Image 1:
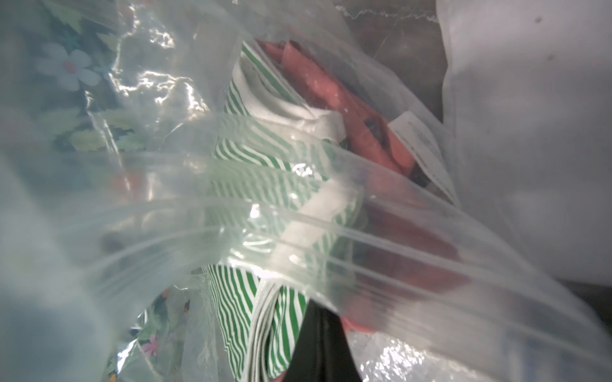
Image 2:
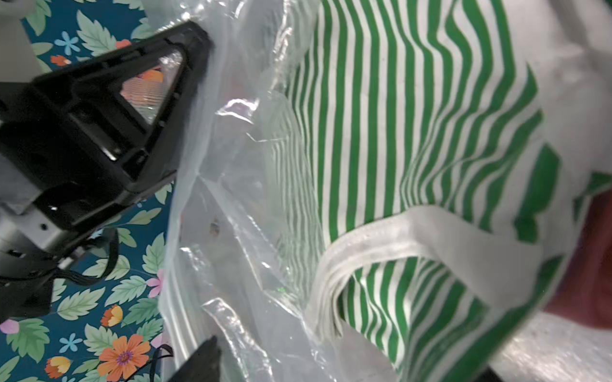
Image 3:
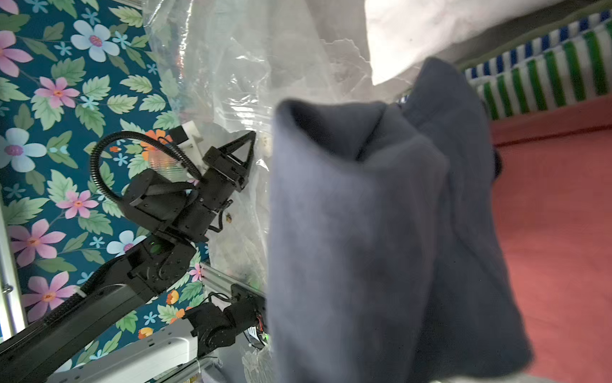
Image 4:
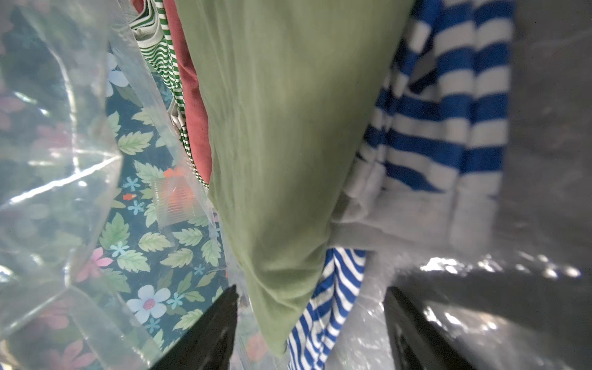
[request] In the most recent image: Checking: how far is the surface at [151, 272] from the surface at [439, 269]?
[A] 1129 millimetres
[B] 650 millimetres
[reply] [B] 650 millimetres
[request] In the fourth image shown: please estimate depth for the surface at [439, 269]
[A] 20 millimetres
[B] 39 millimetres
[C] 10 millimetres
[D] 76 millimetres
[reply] [D] 76 millimetres
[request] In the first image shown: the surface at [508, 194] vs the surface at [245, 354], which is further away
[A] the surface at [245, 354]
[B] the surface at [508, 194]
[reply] [A] the surface at [245, 354]
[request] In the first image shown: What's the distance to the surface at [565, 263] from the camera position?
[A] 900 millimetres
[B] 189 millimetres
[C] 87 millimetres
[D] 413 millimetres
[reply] [C] 87 millimetres
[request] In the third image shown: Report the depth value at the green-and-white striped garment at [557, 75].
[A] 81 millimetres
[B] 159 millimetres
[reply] [B] 159 millimetres
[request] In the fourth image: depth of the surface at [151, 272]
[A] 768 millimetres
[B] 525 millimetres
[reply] [B] 525 millimetres
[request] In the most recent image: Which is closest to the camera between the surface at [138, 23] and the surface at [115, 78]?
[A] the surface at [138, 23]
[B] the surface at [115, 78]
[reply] [A] the surface at [138, 23]
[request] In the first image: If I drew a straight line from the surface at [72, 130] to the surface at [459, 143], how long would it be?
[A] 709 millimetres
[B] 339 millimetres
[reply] [A] 709 millimetres
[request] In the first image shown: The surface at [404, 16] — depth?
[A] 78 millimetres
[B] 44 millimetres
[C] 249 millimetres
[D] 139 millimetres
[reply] [D] 139 millimetres
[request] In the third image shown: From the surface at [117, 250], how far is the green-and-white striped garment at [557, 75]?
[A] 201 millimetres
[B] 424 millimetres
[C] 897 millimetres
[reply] [C] 897 millimetres
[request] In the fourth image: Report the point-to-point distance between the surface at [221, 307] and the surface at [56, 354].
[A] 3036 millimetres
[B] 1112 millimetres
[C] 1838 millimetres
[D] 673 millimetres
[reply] [D] 673 millimetres
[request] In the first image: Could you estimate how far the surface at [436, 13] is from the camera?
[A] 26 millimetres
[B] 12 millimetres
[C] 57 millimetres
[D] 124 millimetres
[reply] [D] 124 millimetres
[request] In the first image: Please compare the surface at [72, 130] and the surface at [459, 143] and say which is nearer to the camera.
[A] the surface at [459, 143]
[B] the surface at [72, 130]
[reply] [A] the surface at [459, 143]
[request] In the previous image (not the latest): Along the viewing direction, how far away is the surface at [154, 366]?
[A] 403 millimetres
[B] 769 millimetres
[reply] [A] 403 millimetres
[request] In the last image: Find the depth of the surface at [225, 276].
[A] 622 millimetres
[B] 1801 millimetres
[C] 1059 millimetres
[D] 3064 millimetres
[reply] [A] 622 millimetres
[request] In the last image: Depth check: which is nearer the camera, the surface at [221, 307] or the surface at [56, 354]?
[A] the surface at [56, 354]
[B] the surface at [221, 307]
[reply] [B] the surface at [221, 307]
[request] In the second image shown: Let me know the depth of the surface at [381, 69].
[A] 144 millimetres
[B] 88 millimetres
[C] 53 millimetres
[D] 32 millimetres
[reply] [A] 144 millimetres
